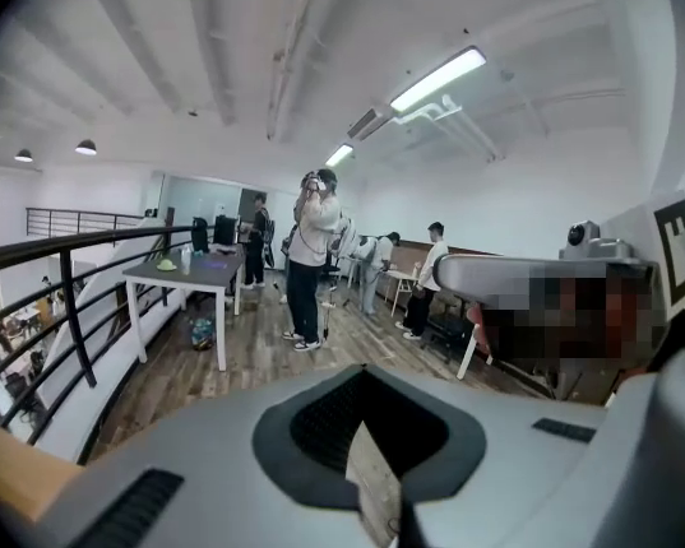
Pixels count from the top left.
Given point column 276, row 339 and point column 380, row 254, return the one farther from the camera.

point column 380, row 254

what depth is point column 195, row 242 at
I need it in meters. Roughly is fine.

2.1

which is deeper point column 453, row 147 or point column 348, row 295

point column 348, row 295

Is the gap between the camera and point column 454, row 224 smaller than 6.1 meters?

yep

